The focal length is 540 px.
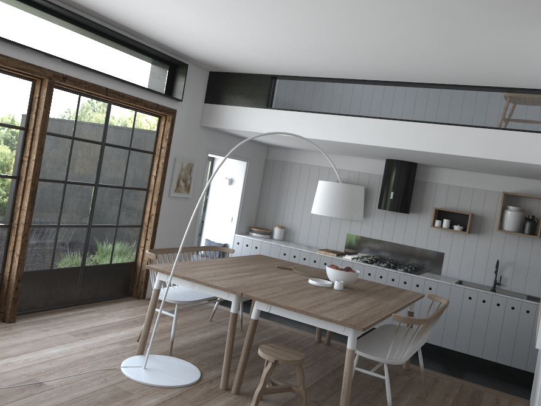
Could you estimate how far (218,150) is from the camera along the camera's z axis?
7.17 metres

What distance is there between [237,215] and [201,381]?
3.97m

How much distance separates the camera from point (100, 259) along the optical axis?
574 centimetres

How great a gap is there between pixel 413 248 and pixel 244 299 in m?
3.80

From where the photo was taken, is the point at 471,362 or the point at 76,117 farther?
the point at 471,362

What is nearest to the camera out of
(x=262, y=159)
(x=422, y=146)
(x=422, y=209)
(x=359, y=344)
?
(x=359, y=344)

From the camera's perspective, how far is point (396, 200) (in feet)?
23.2

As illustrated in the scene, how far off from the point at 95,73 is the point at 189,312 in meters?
2.79

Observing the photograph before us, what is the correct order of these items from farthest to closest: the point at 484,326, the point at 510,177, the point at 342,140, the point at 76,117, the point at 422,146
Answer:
the point at 510,177 > the point at 484,326 > the point at 342,140 > the point at 422,146 > the point at 76,117

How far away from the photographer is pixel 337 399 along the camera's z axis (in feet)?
14.1

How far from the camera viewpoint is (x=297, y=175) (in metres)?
8.15

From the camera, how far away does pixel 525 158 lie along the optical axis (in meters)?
5.06

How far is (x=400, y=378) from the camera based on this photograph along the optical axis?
508 centimetres

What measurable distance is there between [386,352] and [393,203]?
3186 mm

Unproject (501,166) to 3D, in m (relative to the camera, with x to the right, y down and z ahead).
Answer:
(2.44, -0.39, 5.80)

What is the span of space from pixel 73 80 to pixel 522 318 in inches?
214

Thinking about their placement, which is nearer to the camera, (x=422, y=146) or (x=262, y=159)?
(x=422, y=146)

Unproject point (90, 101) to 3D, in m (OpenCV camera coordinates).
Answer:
(-1.79, -1.00, 5.22)

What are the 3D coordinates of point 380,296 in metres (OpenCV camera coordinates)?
(0.98, 0.83, 4.87)

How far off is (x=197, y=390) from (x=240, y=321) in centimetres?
174

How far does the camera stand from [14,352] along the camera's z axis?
406cm

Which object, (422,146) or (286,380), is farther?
(422,146)

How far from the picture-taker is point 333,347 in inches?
225
